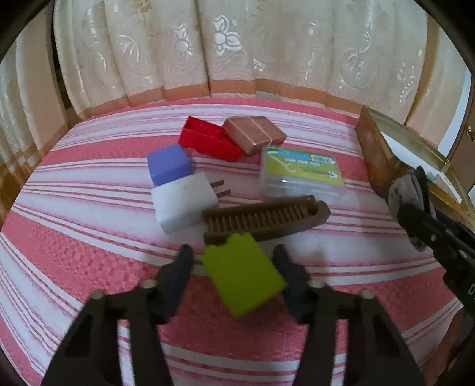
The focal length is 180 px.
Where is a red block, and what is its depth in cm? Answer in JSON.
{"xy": [208, 138], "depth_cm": 16.3}
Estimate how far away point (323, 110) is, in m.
0.31
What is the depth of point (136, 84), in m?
0.29
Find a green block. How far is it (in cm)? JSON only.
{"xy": [246, 279], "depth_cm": 8.7}
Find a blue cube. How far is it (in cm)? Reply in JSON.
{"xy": [169, 164], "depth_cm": 15.7}
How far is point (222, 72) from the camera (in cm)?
27.9
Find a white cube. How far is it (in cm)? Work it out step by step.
Position in the image: (180, 201)
Edges: (155, 212), (214, 192)
Apparent size = √((214 - 155)² + (212 - 192)²) = 62 px
Actual size ≈ 4.7 cm
Distance from the camera = focal length · actual size / apparent size = 180 · 4.7 / 62 = 13.6 cm
